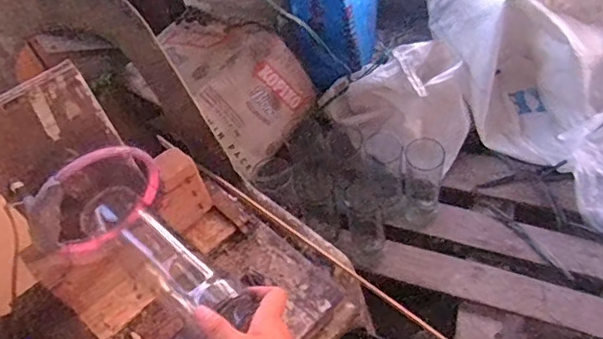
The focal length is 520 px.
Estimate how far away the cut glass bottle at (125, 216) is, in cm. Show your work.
Edge pixels: (107, 146), (241, 330)
Physical span ≈ 25.4 cm
Span in the image = √((241 - 107)² + (330 - 146)²) = 228 px
Depth = focal length × physical span / span in the image = 520 × 25.4 / 228 = 57.9 cm
